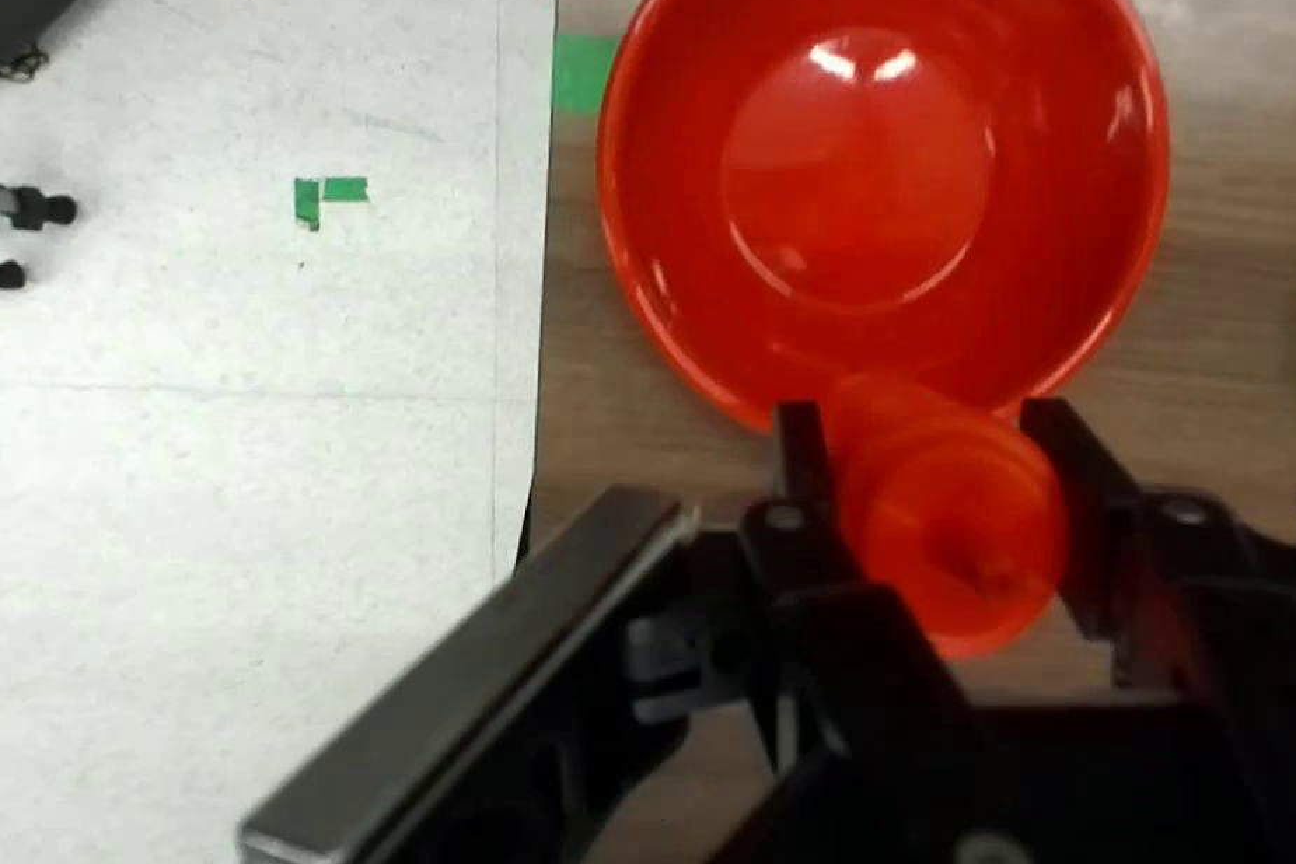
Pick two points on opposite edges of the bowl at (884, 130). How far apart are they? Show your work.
Actual size: about 15.5 cm
Opposite edges: (597, 162), (1164, 119)
Size in the image = sqrt((1164 - 597)^2 + (162 - 119)^2) = 569 px
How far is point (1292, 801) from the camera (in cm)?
7.4
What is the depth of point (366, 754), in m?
0.085
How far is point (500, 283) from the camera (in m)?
1.019
